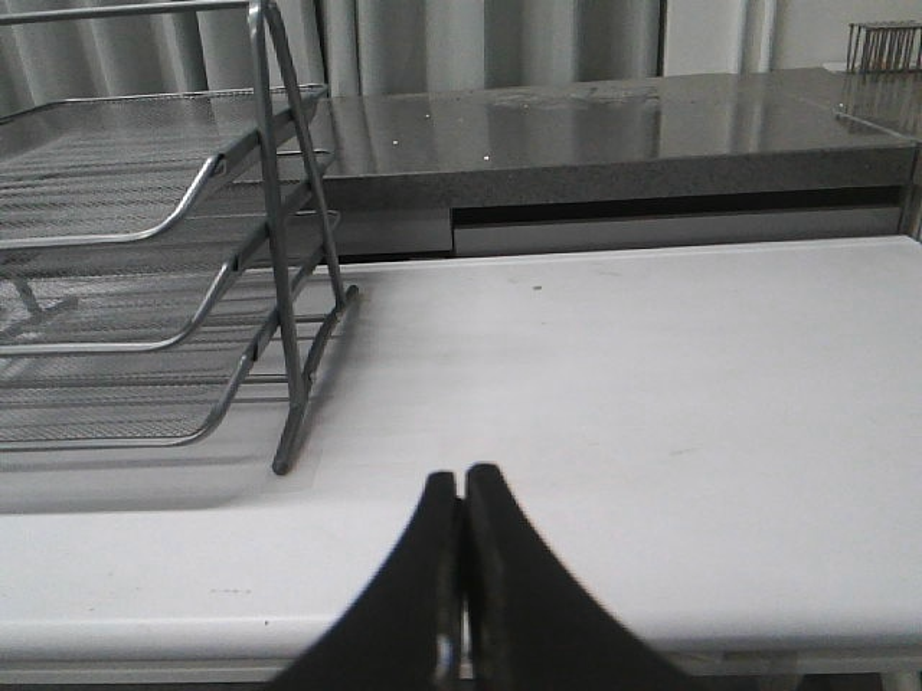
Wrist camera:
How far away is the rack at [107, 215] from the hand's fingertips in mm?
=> 358mm.
